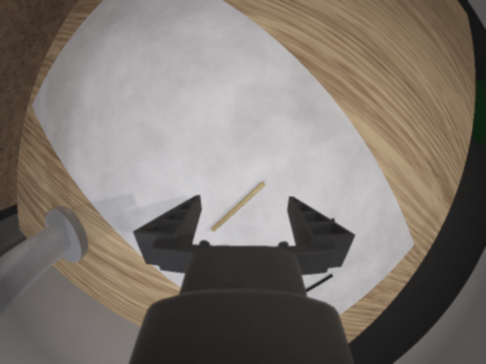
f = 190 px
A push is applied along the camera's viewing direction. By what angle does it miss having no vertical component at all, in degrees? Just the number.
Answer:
78
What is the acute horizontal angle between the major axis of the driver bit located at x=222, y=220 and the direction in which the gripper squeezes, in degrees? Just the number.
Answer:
44
